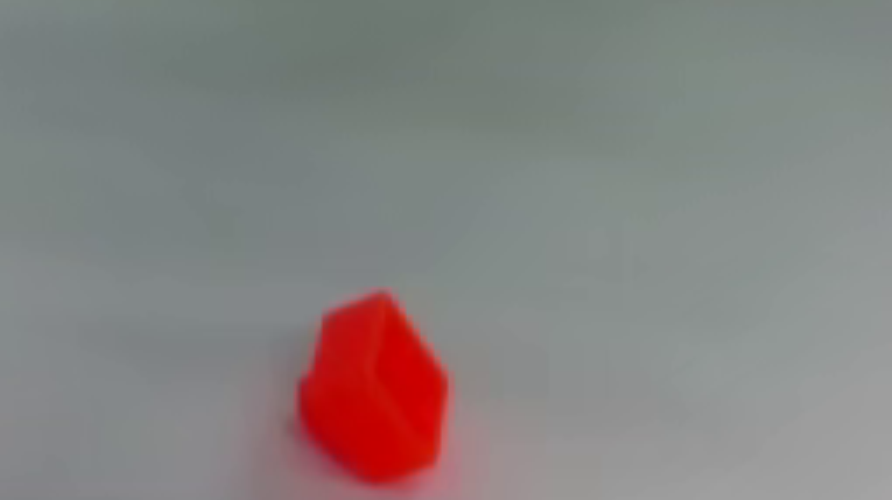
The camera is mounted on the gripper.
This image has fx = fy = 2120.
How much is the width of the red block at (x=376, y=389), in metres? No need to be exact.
Just about 0.02 metres.
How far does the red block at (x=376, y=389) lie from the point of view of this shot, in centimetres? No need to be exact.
About 25 centimetres.
